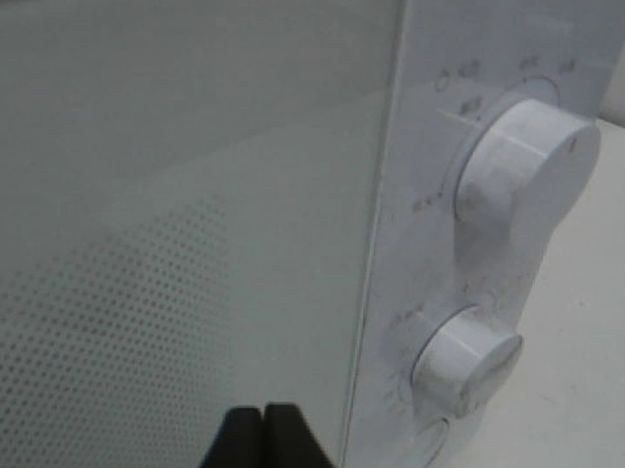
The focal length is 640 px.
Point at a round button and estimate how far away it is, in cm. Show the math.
Location: (531, 164)
Edges: (498, 236), (555, 108)
Apparent size = sqrt((555 - 498)**2 + (236 - 108)**2) = 140 px
Actual size ~ 3.6 cm
Depth = focal length * actual size / apparent size = 640 * 3.6 / 140 = 16.5 cm
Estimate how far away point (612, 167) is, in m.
0.532
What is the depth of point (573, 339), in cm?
38.6
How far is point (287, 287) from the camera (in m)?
0.148
